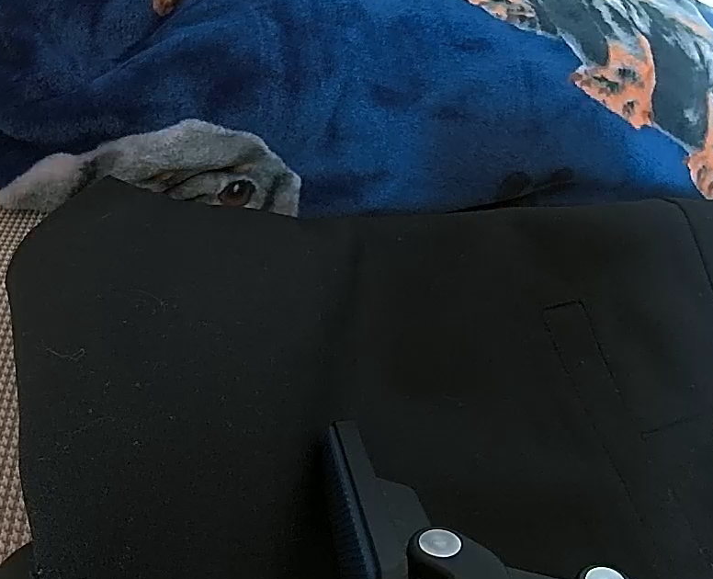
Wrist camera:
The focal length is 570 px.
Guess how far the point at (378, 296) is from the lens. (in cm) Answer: approximately 17.7 centimeters
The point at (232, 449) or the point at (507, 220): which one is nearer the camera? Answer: the point at (232, 449)
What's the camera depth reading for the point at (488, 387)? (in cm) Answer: approximately 16.3 centimeters
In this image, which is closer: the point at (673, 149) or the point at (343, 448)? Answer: the point at (343, 448)
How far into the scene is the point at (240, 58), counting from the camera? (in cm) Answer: approximately 20.9 centimeters
